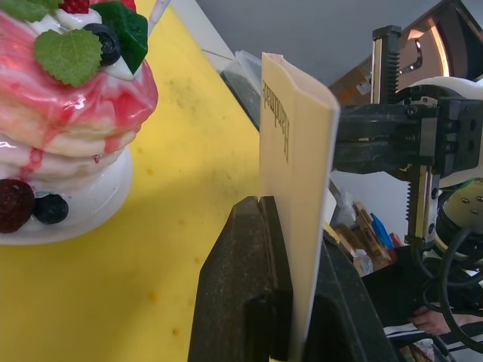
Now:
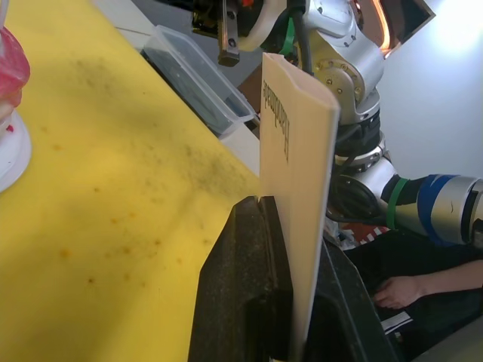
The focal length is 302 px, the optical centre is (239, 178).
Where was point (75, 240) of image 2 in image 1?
[163, 281]
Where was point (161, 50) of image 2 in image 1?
[238, 74]
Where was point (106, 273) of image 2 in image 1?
[189, 322]
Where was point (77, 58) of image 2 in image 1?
[170, 77]
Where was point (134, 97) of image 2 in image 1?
[216, 121]
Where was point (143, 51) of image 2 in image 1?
[222, 73]
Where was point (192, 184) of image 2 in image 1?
hidden
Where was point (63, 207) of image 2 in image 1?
[154, 241]
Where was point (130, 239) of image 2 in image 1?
hidden
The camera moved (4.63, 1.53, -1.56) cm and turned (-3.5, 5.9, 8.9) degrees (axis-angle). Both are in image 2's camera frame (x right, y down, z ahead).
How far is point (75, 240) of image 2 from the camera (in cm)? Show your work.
Match in image 1: (163, 281)
Lens distortion: small
Corrected for the turn = (163, 281) rotated by (3.5, -5.9, -8.9) degrees = (147, 276)
Disparity in x = 147 - 75 = 72 px
Pixels from centre = 147 - 239 = -92 px
Depth = (focal length × move right - pixels from centre × move ahead) / disparity = (302 × 4.63 - (-92) × (-1.56)) / 72 = (1398.26 - 143.52) / 72 = 1254.74 / 72 = 17.4 cm
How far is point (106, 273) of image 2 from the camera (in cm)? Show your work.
Match in image 1: (189, 322)
Lens distortion: small
Corrected for the turn = (189, 322) rotated by (3.5, -5.9, -8.9) degrees = (180, 311)
Disparity in x = 180 - 106 = 74 px
Pixels from centre = 180 - 239 = -59 px
Depth = (focal length × move right - pixels from centre × move ahead) / disparity = (302 × 4.63 - (-59) × (-1.56)) / 74 = (1398.26 - 92.04) / 74 = 1306.22 / 74 = 17.7 cm
